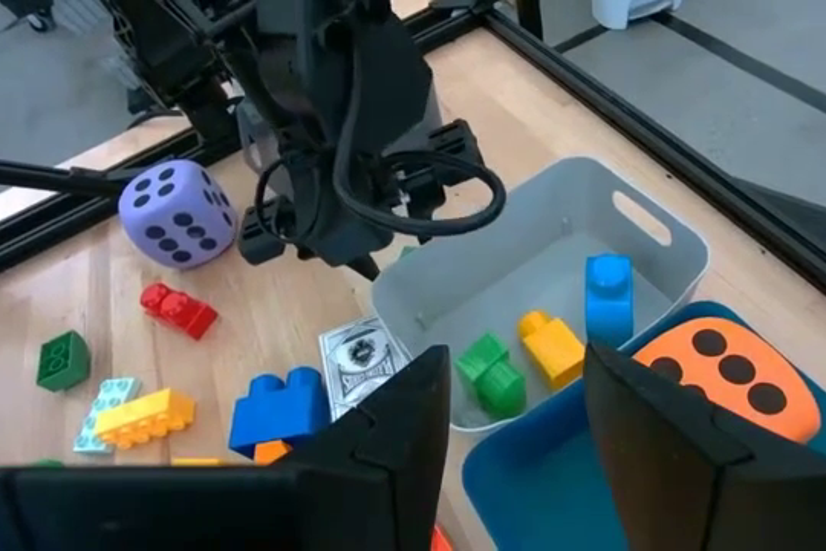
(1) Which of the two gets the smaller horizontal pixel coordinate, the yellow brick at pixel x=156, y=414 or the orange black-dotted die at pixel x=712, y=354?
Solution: the yellow brick
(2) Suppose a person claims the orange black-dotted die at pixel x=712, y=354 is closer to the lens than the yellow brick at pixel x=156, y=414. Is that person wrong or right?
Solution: right
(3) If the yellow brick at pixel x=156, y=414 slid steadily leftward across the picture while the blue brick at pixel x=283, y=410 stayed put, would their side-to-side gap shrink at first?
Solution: no
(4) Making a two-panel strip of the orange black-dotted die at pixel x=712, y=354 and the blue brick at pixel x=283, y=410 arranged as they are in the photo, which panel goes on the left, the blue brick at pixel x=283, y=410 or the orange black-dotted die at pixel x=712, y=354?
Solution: the blue brick
